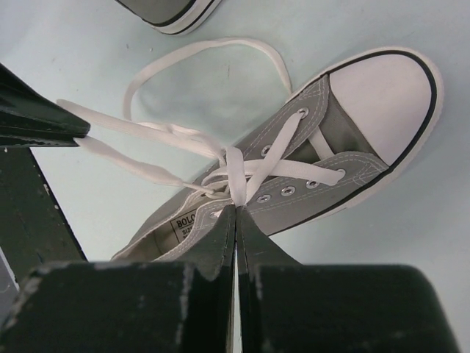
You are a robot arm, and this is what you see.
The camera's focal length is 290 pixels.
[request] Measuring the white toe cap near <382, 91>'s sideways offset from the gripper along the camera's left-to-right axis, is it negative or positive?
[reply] positive
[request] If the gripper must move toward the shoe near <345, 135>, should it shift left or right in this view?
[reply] right
